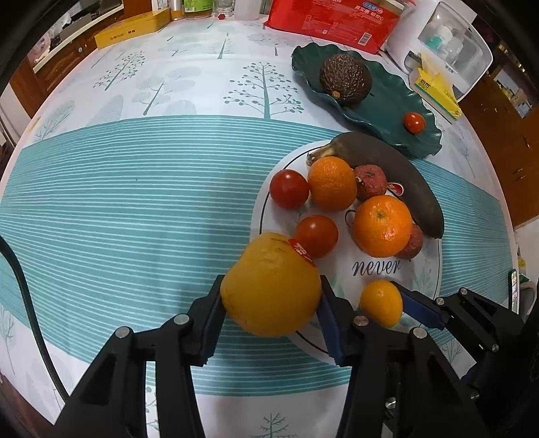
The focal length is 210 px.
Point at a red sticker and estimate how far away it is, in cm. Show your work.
Position in the image: (294, 244)
Edges: (290, 238), (313, 265)
Apparent size = sqrt((313 - 290)**2 + (265 - 238)**2) = 35 px
Physical size ~ 1.7 cm
Distance from the camera = focal length * physical size / apparent size = 210 * 1.7 / 35 = 10.2 cm
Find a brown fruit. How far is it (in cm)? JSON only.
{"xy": [414, 245], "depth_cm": 13.2}
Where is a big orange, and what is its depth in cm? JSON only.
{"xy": [382, 222], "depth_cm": 12.2}
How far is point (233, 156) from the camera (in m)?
0.159
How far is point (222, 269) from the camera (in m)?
0.132
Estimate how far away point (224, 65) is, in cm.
20.3
